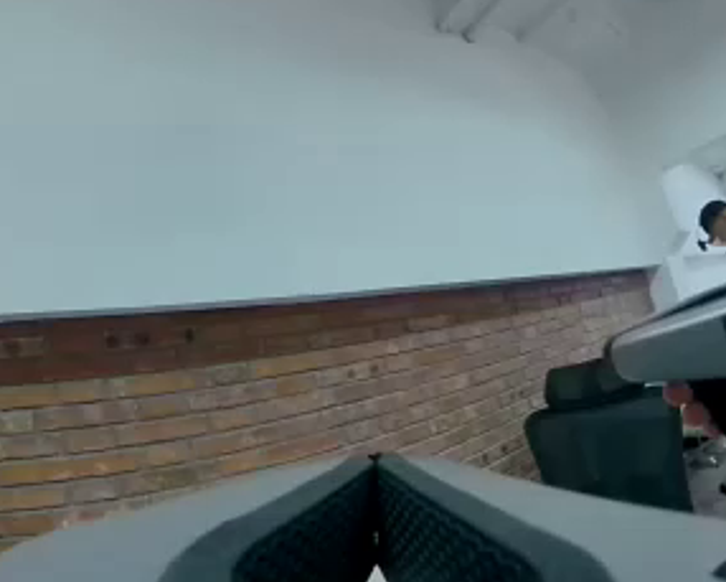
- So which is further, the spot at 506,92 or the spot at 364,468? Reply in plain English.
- The spot at 506,92 is farther.
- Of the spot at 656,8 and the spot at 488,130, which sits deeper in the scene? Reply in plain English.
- My answer is the spot at 656,8.
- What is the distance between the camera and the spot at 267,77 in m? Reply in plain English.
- Close to 1.12 m.
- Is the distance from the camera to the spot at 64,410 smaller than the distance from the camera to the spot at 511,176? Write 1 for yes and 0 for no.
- 1
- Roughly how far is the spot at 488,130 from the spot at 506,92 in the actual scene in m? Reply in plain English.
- Straight line: 0.47 m.
